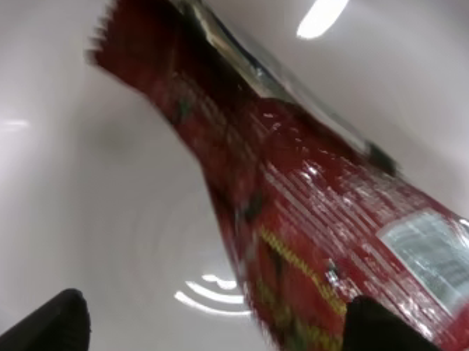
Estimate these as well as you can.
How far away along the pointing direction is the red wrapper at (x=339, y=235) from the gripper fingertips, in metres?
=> 0.024
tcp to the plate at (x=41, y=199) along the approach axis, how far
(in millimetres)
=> 39
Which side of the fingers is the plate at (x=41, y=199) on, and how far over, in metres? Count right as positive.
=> -0.050
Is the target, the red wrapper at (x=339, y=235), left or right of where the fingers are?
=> right
